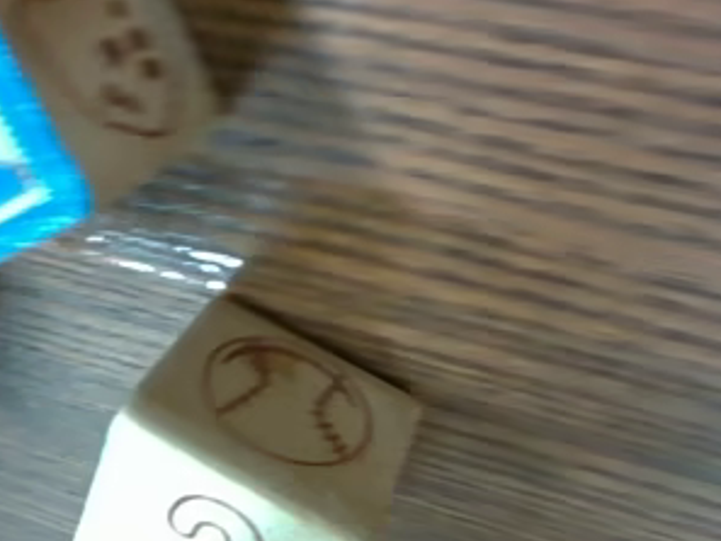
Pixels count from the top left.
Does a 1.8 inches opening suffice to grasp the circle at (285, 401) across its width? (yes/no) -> Yes.
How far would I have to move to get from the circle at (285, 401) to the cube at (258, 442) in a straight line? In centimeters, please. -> 0.8 centimeters.
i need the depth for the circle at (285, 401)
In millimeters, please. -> 96 millimeters.
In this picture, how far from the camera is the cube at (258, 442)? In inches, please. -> 3.5 inches.
